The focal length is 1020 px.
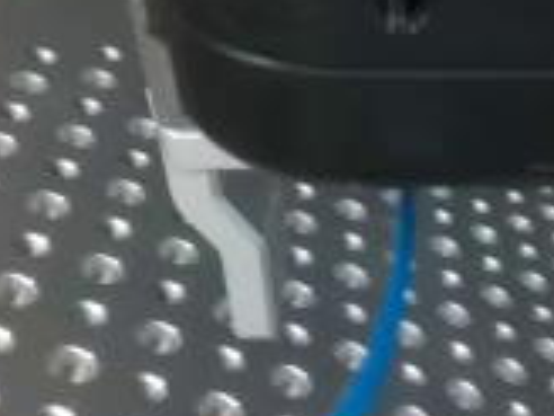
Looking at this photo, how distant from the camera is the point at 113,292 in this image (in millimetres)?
210

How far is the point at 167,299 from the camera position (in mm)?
220

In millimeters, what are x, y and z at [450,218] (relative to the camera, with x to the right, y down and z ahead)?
(49, 3, 288)

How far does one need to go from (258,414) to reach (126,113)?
95 mm

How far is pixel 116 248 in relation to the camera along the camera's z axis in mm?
221

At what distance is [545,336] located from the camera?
0.26 metres

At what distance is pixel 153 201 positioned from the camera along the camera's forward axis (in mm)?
239

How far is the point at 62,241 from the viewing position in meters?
0.22

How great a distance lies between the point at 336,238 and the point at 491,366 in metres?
0.05

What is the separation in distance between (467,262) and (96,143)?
0.10 meters

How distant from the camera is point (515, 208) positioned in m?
0.31

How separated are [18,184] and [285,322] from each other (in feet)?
0.21

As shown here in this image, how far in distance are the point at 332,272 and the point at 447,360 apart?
3.5 centimetres

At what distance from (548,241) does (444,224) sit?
0.127ft

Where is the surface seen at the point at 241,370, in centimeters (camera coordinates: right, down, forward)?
(-0.7, 3.3, 20.7)

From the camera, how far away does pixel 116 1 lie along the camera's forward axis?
0.30 m

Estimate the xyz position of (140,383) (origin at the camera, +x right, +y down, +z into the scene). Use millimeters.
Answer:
(-26, 33, 195)

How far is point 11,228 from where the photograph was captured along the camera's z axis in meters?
0.21
